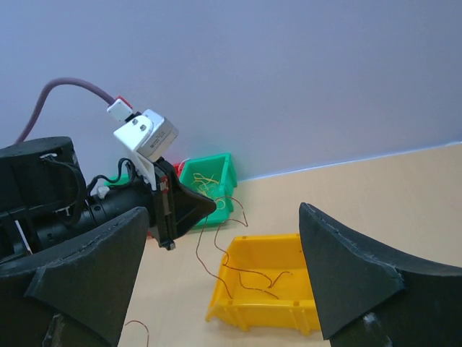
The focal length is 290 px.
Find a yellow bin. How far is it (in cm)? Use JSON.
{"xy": [268, 288], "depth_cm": 46.4}
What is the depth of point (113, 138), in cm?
71.5
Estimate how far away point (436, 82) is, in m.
0.539
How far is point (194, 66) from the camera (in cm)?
58.3
